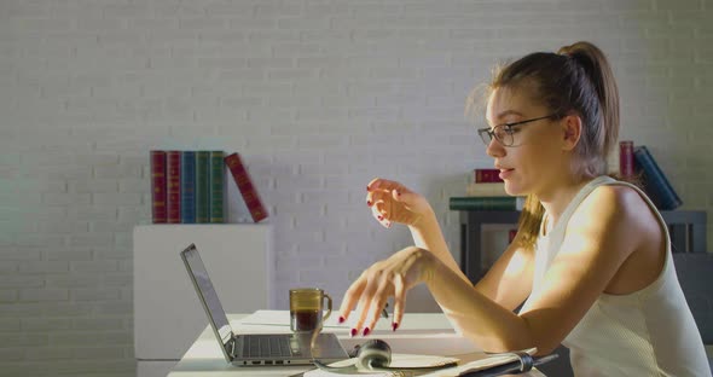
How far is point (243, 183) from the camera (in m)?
4.430
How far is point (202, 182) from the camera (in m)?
4.277
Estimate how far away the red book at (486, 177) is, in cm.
437.5
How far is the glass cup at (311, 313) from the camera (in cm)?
221.5
